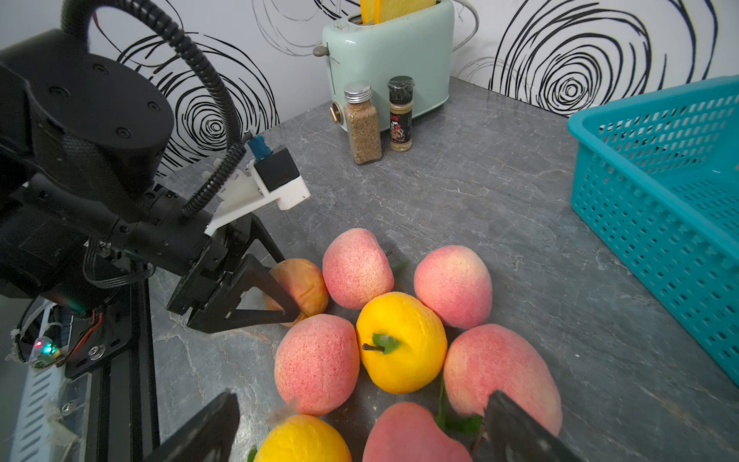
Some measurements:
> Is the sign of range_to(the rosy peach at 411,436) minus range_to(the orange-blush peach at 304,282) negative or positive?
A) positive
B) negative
B
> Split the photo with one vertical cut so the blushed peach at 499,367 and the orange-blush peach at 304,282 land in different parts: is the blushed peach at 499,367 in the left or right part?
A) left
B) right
B
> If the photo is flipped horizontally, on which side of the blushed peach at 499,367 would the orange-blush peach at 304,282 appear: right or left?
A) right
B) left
A
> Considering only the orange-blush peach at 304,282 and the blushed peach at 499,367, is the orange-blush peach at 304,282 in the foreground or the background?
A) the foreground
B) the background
B
